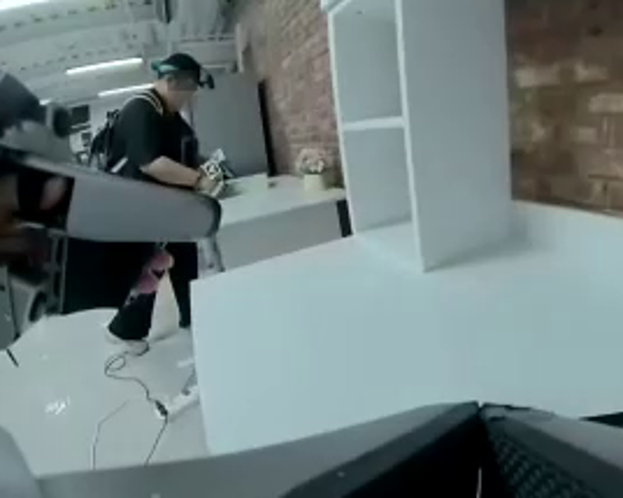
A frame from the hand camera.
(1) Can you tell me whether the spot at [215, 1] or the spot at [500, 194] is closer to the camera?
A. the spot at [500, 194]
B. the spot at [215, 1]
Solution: A
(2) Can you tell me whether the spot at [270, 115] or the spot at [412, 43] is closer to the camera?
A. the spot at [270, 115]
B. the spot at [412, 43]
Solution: B
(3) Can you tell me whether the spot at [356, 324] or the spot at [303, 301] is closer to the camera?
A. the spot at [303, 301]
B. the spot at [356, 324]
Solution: B
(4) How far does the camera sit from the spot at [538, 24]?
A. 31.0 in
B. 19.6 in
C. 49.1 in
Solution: B
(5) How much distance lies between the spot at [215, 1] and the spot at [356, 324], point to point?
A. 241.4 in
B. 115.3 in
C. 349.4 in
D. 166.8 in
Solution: D
